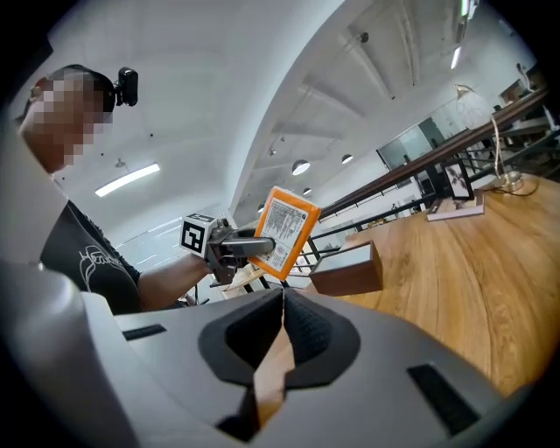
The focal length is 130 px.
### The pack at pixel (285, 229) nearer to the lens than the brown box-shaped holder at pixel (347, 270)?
yes

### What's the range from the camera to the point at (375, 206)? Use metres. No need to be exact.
5.41 m

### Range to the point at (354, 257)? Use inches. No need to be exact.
13 in

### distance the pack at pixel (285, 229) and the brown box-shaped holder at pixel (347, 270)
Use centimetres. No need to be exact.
23 cm

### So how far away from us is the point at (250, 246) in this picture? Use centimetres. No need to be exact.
24 cm

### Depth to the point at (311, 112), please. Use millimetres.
3118 mm

